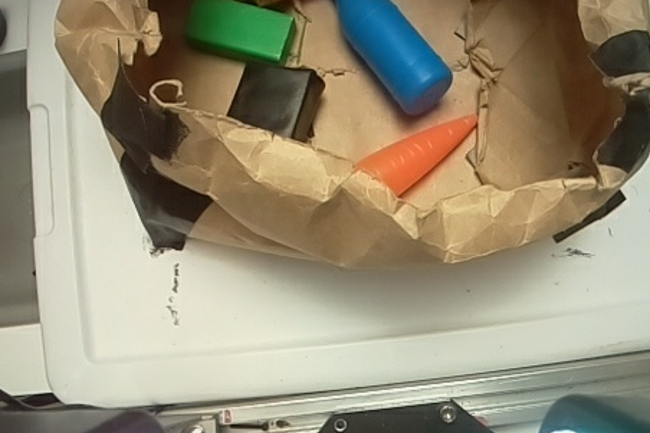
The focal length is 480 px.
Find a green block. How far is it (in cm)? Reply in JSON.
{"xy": [229, 28], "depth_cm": 27.4}
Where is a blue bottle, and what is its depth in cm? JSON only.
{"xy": [380, 33], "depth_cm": 26.6}
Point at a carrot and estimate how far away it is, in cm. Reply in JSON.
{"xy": [399, 164], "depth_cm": 27.4}
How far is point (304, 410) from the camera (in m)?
0.282
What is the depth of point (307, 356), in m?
0.280
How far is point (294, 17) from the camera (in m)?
0.275
